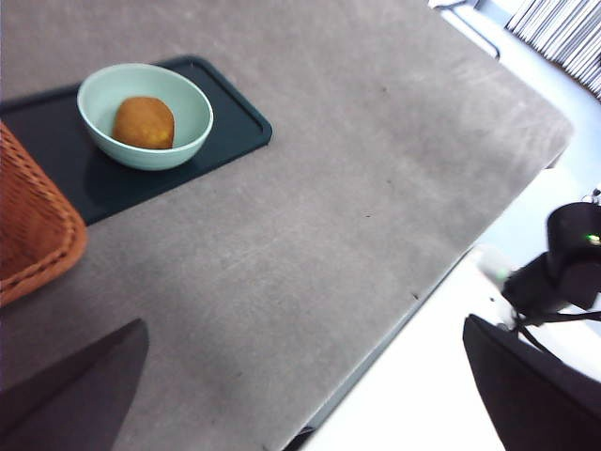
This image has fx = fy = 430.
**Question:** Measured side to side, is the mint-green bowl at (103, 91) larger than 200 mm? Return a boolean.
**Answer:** False

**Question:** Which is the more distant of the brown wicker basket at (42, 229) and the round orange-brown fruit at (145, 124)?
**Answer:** round orange-brown fruit

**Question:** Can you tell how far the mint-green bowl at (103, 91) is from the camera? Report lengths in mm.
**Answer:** 422

